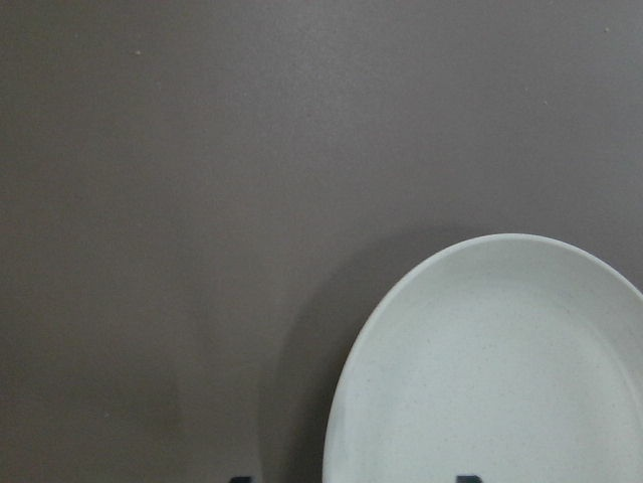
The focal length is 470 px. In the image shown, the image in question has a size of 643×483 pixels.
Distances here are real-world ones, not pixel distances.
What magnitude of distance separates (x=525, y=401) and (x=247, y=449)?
133 mm

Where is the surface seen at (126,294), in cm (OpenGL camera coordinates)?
(-7.7, -2.0, -18.3)

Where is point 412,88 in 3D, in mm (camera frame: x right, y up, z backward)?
(48, 83, -248)

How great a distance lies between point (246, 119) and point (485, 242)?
122mm

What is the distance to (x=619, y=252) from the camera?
0.27 meters

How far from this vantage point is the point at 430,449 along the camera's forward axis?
0.669ft

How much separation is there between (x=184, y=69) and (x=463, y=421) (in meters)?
0.20

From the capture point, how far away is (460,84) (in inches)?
10.19

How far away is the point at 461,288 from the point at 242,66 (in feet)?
0.48

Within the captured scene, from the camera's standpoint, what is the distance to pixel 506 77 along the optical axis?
0.888 ft

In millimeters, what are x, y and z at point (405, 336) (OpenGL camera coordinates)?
(37, -40, -205)

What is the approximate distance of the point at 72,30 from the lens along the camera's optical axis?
199mm

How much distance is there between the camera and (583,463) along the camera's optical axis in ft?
0.74

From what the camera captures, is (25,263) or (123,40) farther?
(123,40)

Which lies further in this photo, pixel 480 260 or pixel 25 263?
pixel 480 260

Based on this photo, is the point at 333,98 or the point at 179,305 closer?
the point at 179,305

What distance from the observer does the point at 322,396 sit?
0.649 feet

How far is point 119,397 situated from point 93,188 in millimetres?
83

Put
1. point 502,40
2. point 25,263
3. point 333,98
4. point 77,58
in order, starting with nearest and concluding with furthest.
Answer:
1. point 25,263
2. point 77,58
3. point 333,98
4. point 502,40

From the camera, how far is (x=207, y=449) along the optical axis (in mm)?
180

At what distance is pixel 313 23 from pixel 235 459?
20.6 cm

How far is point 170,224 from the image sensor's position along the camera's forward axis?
19.4 centimetres

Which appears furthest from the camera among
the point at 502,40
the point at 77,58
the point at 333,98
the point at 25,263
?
the point at 502,40
